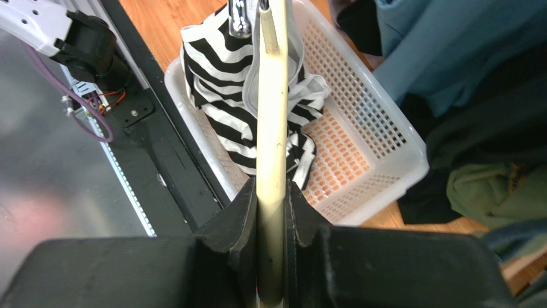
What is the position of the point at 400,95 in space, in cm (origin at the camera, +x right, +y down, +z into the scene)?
(18.6, -8.2, 39.1)

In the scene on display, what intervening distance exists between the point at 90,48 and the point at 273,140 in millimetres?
412

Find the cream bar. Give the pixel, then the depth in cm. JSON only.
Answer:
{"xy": [271, 128], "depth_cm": 11.2}

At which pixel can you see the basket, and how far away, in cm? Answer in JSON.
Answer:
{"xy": [385, 147], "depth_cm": 43.6}

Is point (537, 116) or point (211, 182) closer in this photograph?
point (537, 116)

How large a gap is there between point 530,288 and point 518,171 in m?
0.224

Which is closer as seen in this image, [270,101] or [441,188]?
[270,101]

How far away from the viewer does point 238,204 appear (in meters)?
0.104

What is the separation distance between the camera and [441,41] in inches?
11.06

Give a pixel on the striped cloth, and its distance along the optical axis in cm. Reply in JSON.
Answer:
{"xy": [219, 83], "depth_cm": 34.6}

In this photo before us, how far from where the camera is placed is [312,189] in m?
0.472

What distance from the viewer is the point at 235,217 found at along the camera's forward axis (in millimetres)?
90

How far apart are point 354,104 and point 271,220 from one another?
1.271 ft

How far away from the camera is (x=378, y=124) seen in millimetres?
430

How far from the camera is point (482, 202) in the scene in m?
0.393

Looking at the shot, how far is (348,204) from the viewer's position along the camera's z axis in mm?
406

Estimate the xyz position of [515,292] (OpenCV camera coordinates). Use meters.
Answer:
(0.378, 0.216, 0.422)

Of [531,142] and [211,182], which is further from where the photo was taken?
[211,182]

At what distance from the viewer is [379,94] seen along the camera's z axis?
0.395 m

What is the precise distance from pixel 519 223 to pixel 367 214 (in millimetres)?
150
